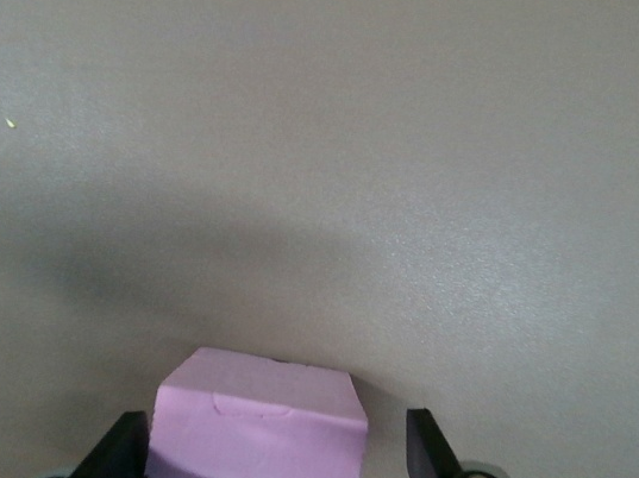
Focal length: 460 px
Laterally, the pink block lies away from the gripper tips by 0.003 m left.
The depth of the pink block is 0.130 m.
